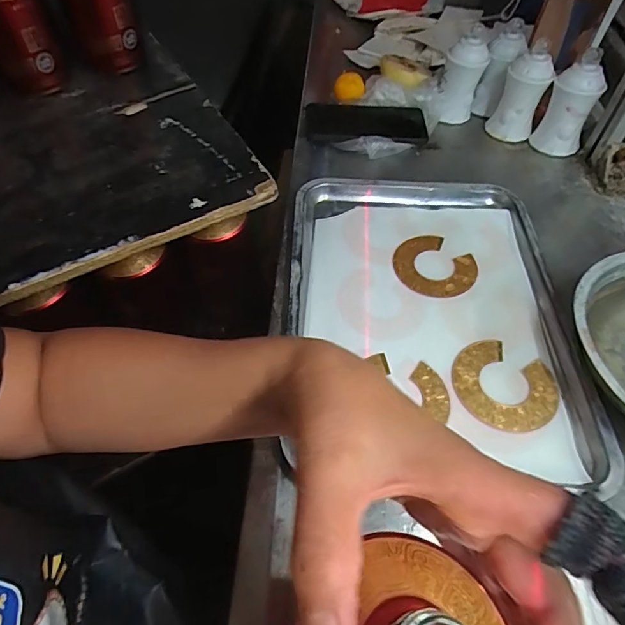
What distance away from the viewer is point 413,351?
0.43m

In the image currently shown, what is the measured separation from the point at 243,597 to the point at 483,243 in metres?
0.40

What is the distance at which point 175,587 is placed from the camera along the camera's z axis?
375mm

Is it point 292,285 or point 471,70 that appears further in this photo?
point 471,70

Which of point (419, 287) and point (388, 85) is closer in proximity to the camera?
point (419, 287)

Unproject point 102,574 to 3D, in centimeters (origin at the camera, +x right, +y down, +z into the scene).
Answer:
(-13.9, 17.2, 30.1)

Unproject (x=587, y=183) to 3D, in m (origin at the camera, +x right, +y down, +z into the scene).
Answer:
(0.337, -0.160, 0.580)

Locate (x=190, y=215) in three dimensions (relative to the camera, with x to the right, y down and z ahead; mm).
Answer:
(-114, -91, 414)

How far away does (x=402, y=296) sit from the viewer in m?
0.47

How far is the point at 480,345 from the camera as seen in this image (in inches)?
17.05

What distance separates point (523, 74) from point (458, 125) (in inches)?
3.89

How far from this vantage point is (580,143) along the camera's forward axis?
622mm

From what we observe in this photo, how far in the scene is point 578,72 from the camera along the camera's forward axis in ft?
1.82

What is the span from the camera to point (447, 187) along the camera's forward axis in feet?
1.79

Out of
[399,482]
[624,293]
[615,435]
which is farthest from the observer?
[624,293]

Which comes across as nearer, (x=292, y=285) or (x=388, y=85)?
(x=292, y=285)

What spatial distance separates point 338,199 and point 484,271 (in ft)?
0.59

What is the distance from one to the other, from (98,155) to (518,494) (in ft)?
1.64

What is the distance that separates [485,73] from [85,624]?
727mm

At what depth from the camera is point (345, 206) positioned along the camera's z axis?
0.53 meters

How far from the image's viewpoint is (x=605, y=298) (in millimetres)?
447

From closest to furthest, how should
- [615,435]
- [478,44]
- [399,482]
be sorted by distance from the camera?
1. [399,482]
2. [615,435]
3. [478,44]

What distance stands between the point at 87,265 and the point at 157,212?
0.263 feet
